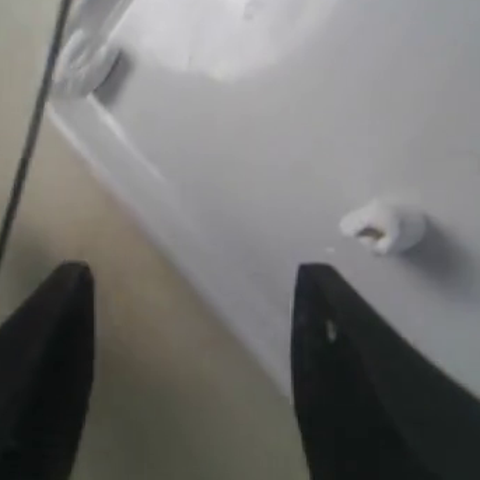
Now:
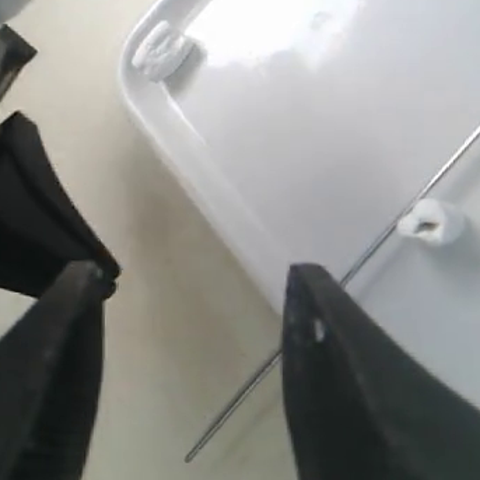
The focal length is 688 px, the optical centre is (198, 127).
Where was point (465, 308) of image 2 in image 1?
[437, 319]
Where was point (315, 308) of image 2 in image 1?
on the gripper
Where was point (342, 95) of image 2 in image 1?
[281, 91]
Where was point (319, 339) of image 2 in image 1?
on the gripper
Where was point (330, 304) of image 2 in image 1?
on the gripper
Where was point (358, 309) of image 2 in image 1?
on the gripper
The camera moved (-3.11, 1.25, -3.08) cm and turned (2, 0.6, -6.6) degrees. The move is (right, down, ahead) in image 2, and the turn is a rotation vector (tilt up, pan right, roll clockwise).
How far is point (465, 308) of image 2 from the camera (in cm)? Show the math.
Same point in image 1: (437, 319)
Lens distortion: small
Corrected for the turn = (437, 319) rotated by (-2, -0.6, 6.6) degrees = (406, 371)
Parallax in y = 371 - 308 = 63 px
Pixels from centre = 371 - 127 = 244 px
Depth = (focal length * move down - pixels from centre * move ahead) / parallax = (688 * 1.25 - 244 * (-3.08)) / 63 = (860 - (-751.52)) / 63 = 1611.52 / 63 = 25.6 cm
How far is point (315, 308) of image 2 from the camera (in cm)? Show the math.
Same point in image 1: it moves with the camera, so can't triangulate
Depth by eye: about 9.9 cm
